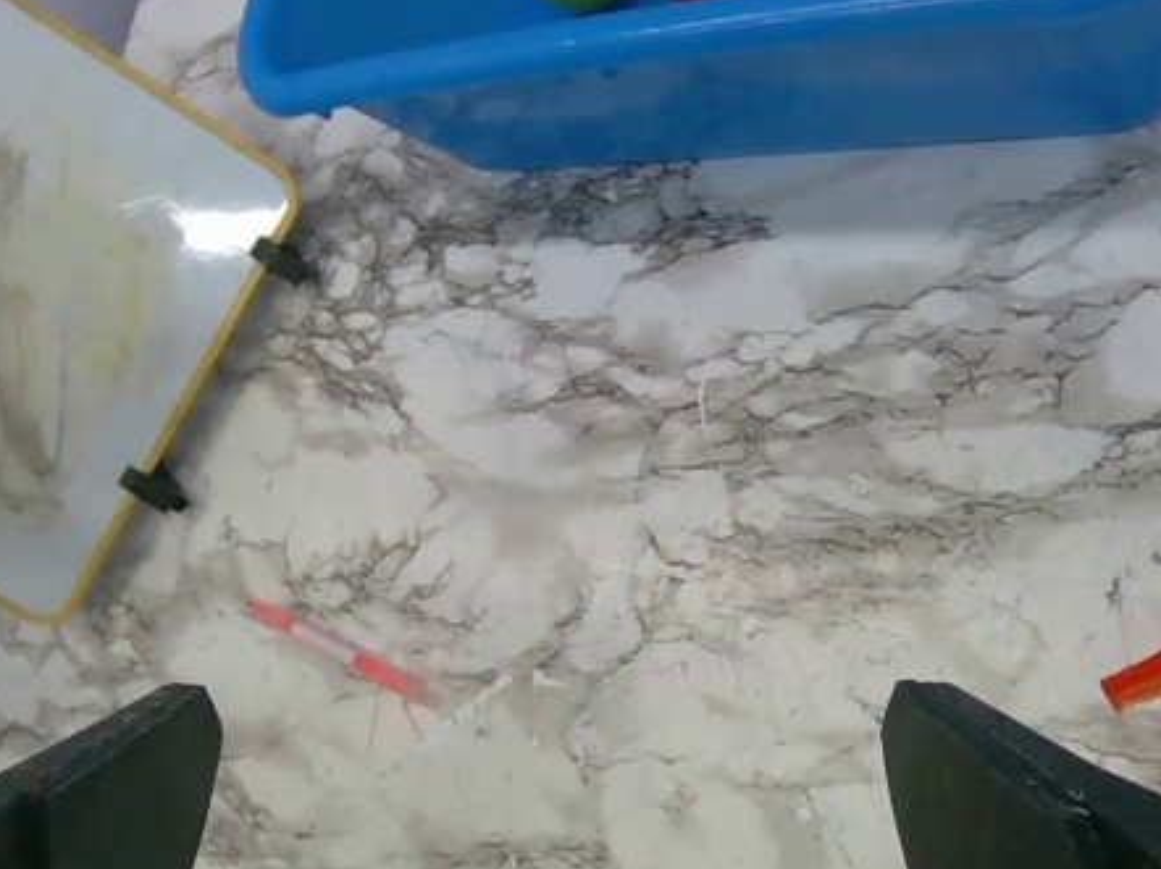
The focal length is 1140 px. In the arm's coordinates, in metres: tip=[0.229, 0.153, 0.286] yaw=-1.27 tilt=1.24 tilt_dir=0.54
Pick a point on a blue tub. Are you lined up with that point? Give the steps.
Blue tub: at (545, 77)
Spot straight below the gripper: (1050, 816)
Gap right in the picture ≈ -0.112 m
Gap up in the picture ≈ 0.253 m
Picture right, in the arm's axes = (cos(yaw), sin(yaw)) = (cos(-1.27), sin(-1.27)) = (0.296, -0.955)
Picture up, in the arm's axes = (-sin(yaw), cos(yaw)) = (0.955, 0.296)
Move = gap right × picture right + gap up × picture up = -0.112 × (0.296, -0.955) + 0.253 × (0.955, 0.296) = (0.208, 0.182) m
New position = tip + move = (0.229, 0.153) + (0.208, 0.182) = (0.437, 0.335) m
Length of the move = √(0.208² + 0.182²) = 0.276 m
Lined up (within 0.02 m)? 0.276 ≥ 0.02, so no
